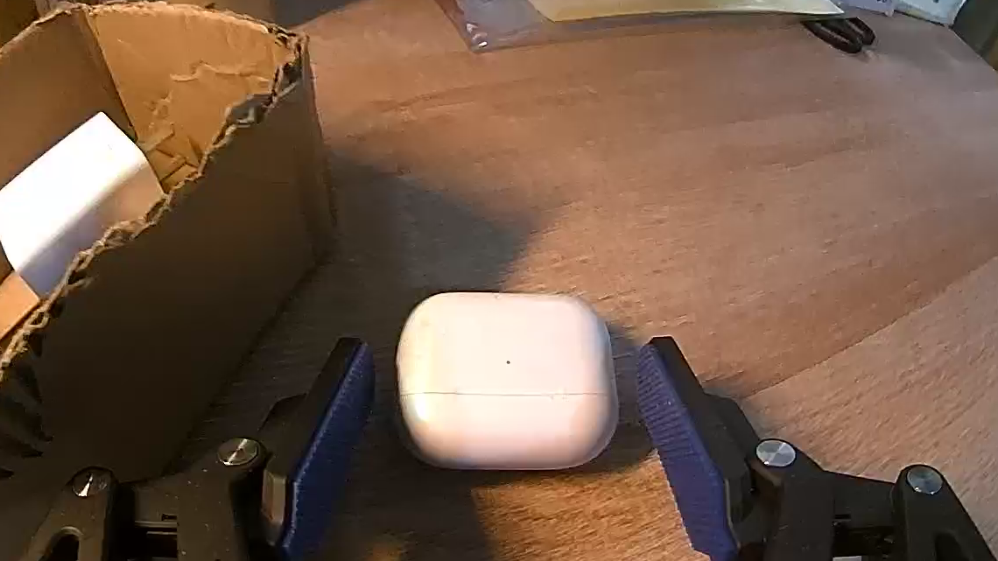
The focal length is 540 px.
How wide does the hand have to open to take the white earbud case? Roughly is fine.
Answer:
Around 50 millimetres, I'd say.
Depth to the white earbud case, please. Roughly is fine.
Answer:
It's about 114 millimetres away.
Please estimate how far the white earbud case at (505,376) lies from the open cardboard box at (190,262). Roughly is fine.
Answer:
That's roughly 71 millimetres.
